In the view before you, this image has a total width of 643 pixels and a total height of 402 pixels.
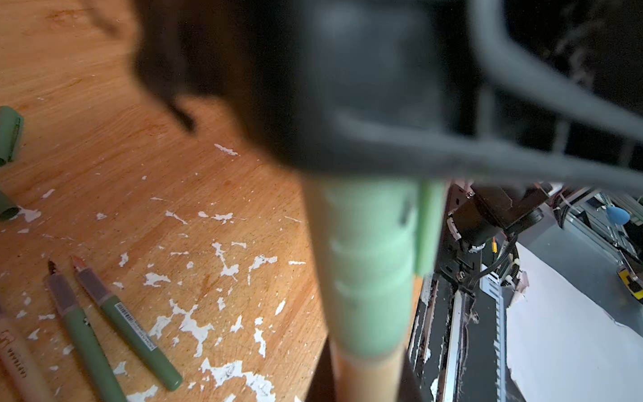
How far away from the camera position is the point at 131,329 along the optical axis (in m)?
0.251

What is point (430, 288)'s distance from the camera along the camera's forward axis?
0.397 m

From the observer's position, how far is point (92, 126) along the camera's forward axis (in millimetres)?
337

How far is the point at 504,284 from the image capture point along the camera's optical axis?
450 mm

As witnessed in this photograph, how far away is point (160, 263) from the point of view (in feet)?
0.957

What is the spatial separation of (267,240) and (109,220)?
139mm

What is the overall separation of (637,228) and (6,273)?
1482 millimetres

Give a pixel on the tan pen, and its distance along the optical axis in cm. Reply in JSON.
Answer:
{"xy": [367, 390], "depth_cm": 5.7}

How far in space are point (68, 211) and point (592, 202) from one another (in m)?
1.111

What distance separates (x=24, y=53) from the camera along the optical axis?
1.159 ft

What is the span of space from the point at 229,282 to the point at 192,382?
0.076m

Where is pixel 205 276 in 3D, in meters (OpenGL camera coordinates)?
(-0.103, -0.063, -0.299)

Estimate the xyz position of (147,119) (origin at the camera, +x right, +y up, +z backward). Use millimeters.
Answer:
(-197, 89, -367)

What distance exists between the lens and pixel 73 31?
0.396 metres

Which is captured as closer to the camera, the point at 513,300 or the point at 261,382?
the point at 261,382

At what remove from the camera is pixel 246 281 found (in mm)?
311

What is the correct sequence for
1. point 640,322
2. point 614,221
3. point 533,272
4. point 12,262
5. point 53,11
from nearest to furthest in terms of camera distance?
point 12,262 → point 53,11 → point 533,272 → point 640,322 → point 614,221

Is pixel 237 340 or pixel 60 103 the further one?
pixel 60 103
